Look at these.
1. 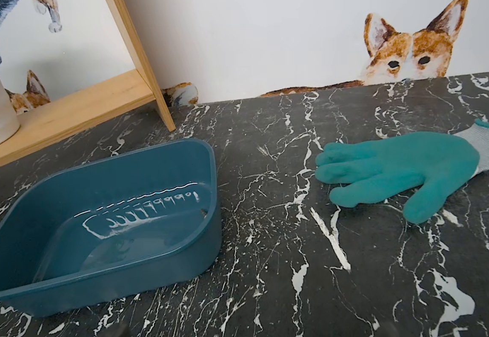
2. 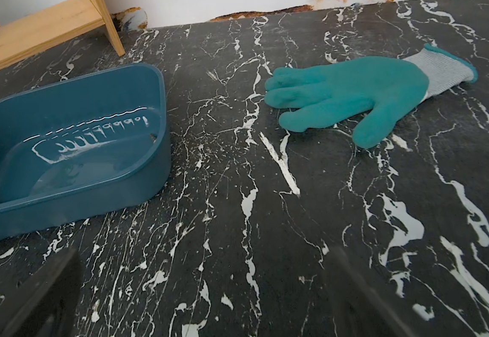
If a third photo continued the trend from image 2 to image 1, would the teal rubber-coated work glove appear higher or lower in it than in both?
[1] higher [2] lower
2
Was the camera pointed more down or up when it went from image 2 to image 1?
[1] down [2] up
2
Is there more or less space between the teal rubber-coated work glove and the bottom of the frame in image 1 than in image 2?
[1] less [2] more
1
